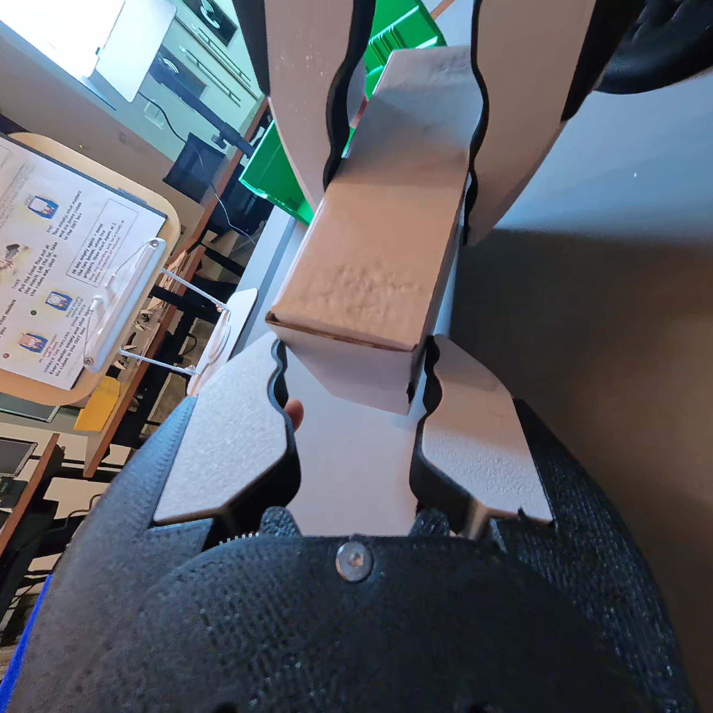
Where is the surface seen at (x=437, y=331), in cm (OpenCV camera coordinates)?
(5.7, -1.8, 21.0)

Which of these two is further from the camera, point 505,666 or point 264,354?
point 264,354

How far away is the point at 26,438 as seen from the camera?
2.916m

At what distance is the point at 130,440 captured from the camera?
4.929 ft

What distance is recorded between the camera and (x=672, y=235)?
13.4cm

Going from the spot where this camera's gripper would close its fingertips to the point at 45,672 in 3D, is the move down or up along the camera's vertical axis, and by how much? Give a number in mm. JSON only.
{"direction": "down", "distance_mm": 53}

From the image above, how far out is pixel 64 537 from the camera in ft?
6.038

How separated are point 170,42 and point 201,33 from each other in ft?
1.415

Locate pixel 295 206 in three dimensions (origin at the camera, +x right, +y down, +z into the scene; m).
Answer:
(-0.110, -0.272, 0.544)

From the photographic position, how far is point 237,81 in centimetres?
438.7

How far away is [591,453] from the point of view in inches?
4.95

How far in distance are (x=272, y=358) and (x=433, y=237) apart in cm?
6.9

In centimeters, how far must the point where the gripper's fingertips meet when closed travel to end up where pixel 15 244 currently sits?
54.4

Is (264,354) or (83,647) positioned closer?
(83,647)

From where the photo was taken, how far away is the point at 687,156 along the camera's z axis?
0.142 meters

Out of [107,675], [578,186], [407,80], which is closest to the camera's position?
[107,675]

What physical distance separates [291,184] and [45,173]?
33.9 cm

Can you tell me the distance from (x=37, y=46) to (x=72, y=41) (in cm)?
8.5

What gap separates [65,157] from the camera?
16.69 inches

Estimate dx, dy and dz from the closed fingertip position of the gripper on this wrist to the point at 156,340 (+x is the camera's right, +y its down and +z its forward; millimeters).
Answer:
(-971, -69, 1308)

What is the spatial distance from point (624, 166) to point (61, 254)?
0.613m

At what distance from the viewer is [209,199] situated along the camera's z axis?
5.496 feet

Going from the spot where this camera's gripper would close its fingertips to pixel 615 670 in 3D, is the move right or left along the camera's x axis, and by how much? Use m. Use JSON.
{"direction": "right", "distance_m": 0.035}

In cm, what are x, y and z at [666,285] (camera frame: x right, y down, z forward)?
(13.4, -3.1, 12.9)

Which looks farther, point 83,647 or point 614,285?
point 614,285

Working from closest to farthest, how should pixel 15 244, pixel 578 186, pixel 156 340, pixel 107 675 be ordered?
1. pixel 107 675
2. pixel 578 186
3. pixel 15 244
4. pixel 156 340

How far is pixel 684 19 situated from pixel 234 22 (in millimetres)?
6385
